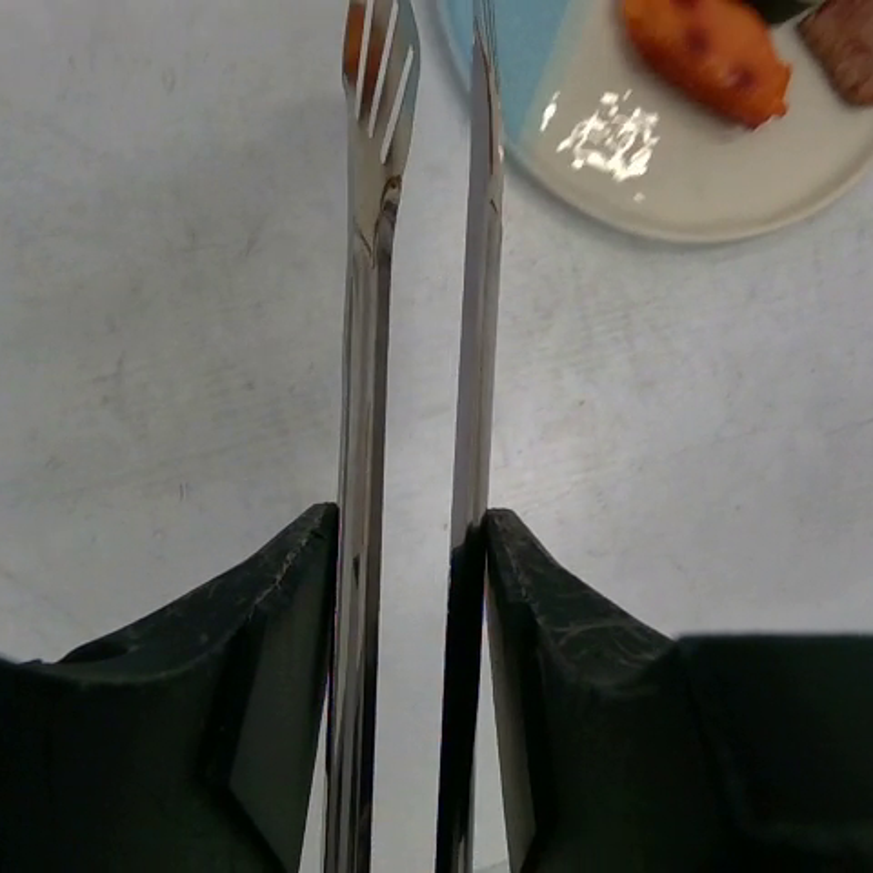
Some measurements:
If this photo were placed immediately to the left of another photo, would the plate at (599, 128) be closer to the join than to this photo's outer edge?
yes
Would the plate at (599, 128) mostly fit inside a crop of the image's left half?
no
